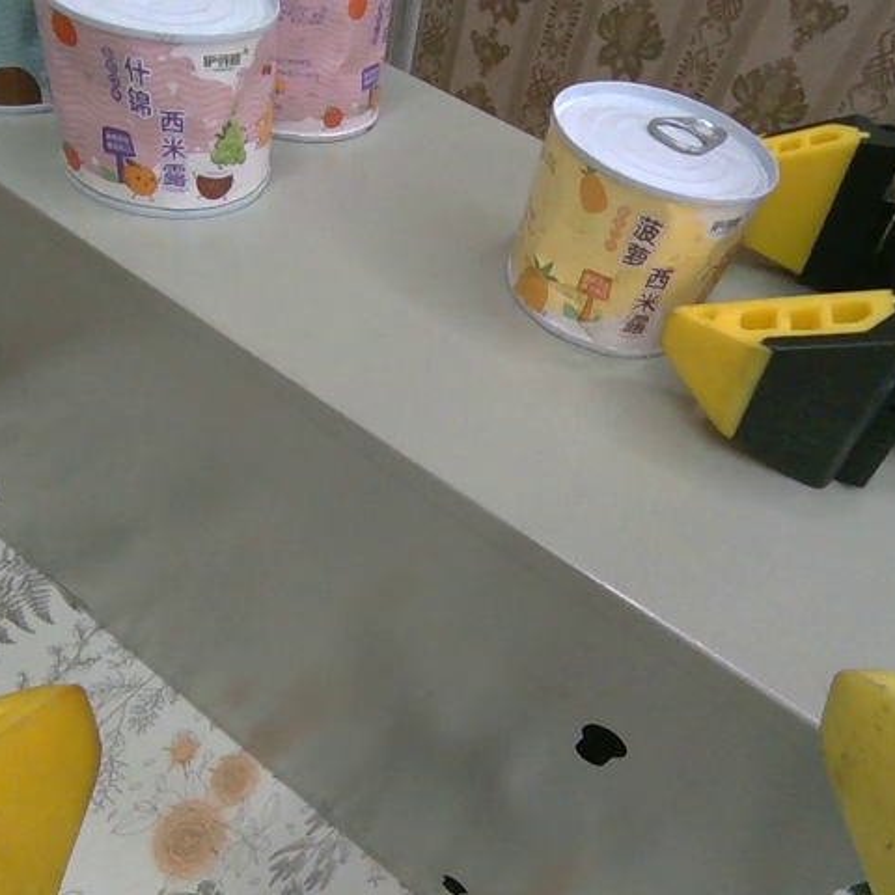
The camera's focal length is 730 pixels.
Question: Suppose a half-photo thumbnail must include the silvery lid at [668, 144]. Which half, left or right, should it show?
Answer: Right.

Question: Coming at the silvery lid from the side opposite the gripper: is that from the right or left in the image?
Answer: Right.

